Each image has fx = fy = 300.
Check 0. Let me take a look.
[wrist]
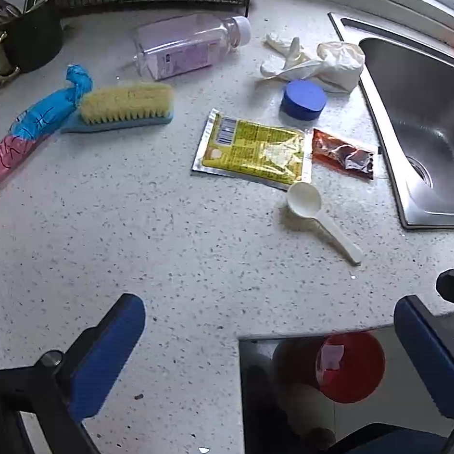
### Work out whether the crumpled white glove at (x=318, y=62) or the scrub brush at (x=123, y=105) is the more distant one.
the crumpled white glove

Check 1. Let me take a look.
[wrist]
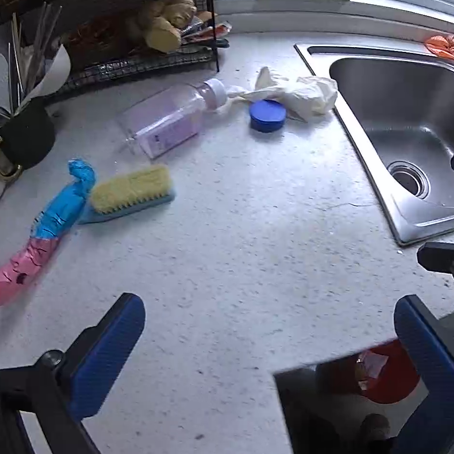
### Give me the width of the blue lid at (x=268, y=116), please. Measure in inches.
about 1.8 inches

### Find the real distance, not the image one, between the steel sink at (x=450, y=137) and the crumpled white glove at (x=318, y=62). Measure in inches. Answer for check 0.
about 20.0 inches

